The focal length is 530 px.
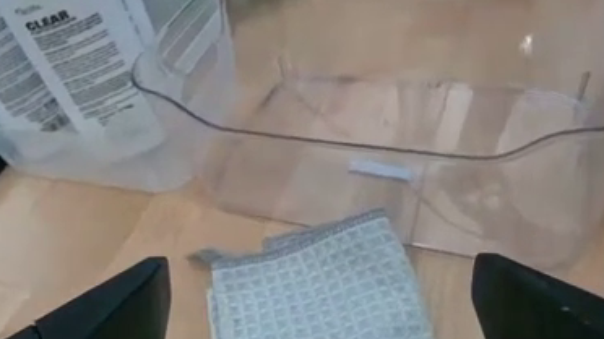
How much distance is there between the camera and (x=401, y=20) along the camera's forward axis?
0.470m

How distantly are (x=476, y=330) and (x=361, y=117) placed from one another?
178 millimetres

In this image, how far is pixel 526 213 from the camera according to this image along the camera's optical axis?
257mm

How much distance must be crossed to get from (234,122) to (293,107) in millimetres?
48

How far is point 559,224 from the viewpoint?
0.868 ft

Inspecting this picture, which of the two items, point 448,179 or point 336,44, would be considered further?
point 336,44

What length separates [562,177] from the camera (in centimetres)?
23.0

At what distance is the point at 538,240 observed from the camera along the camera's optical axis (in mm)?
279

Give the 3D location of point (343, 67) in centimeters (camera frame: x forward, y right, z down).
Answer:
(43.7, 3.3, -8.4)

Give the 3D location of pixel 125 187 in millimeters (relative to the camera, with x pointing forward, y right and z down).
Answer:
(382, -131, 13)

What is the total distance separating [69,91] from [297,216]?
0.177 meters

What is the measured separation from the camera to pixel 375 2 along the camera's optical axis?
50.1 centimetres

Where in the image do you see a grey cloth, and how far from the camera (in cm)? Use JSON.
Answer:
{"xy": [332, 330], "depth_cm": 25.1}

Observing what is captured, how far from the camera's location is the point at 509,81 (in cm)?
38.7

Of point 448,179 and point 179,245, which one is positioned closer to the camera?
point 448,179

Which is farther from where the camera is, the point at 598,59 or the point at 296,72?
the point at 296,72

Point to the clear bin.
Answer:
(427, 127)

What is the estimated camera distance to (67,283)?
330mm

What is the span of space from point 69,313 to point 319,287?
0.650 feet
